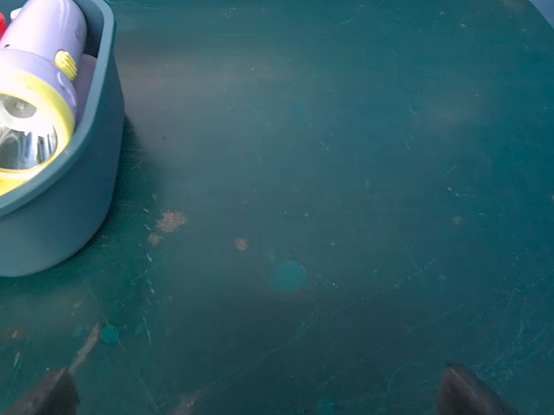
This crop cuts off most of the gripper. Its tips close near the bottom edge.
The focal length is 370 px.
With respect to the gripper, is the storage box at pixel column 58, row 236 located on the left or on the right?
Horizontally, the storage box at pixel column 58, row 236 is offset from the gripper to the left.
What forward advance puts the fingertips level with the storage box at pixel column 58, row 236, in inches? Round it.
Looking down the gripper's axis, the fingertips are behind the storage box at pixel column 58, row 236 by 3 inches.
